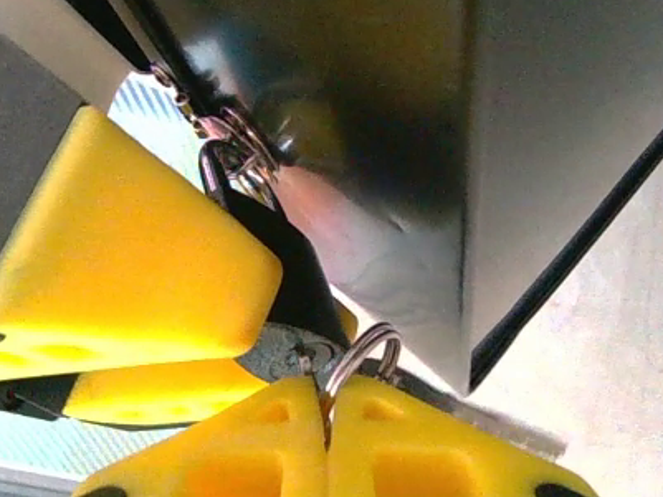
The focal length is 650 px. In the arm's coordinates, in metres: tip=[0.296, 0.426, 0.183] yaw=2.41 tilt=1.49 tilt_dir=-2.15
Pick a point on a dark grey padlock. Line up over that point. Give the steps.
Dark grey padlock: at (295, 263)
Spot straight below the gripper: (326, 413)
Gap right in the image ~ 0.005 m (measured parallel to the ground, though from here the point appears left of the landing spot)
Gap up in the image ~ 0.022 m
Image right, in the arm's axes = (cos(yaw), sin(yaw)) = (cos(2.41), sin(2.41)) = (-0.744, 0.668)
Image up, in the arm's axes = (-sin(yaw), cos(yaw)) = (-0.668, -0.744)
Move = gap right * image right + gap up * image up = 0.005 * (-0.744, 0.668) + 0.022 * (-0.668, -0.744) = (-0.018, -0.013) m
New position = tip + move = (0.296, 0.426) + (-0.018, -0.013) = (0.278, 0.413) m
Length of the move = sqrt((-0.018)**2 + (-0.013)**2) = 0.022 m
Already lined up (within 0.02 m)? 0.022 >= 0.02, so no
